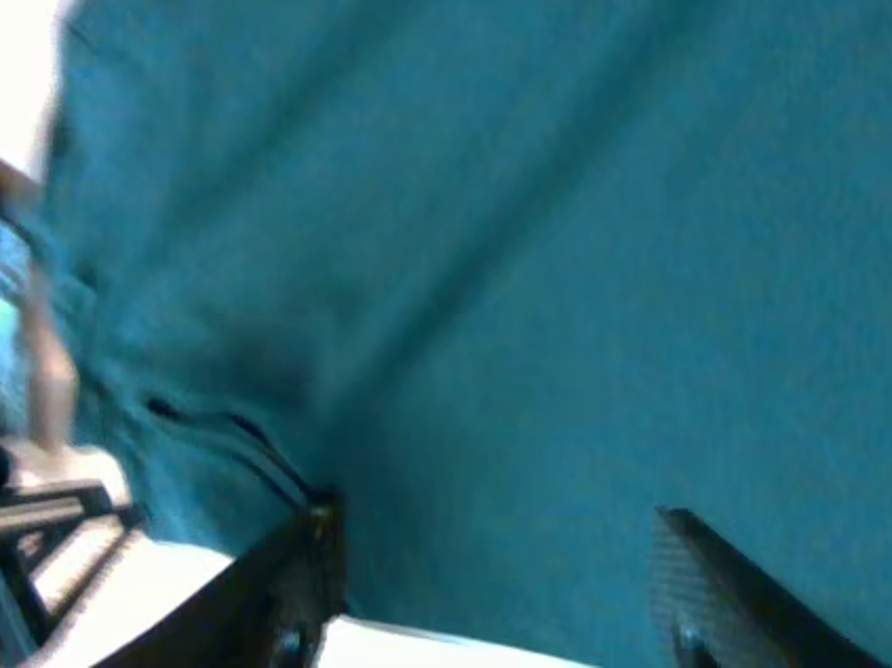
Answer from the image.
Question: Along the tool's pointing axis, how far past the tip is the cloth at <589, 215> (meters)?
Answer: 0.180m

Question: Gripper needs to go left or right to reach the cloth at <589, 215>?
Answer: right

